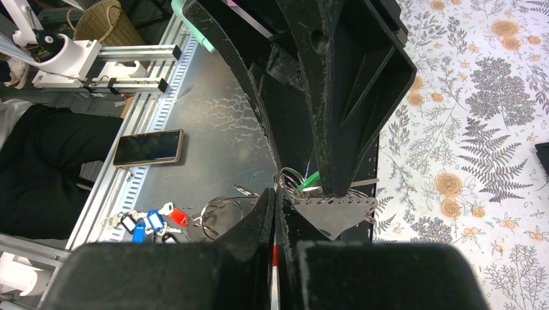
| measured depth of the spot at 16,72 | 196.2 centimeters |
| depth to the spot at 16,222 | 68.2 centimeters |
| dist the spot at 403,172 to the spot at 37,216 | 84.4 centimeters |
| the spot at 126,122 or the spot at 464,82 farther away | the spot at 126,122 |
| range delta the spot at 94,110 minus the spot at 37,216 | 110.9 centimeters |
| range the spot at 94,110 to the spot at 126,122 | 139.7 centimeters |
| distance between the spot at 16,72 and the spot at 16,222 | 191.8 centimeters |
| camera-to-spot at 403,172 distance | 48.5 centimeters |
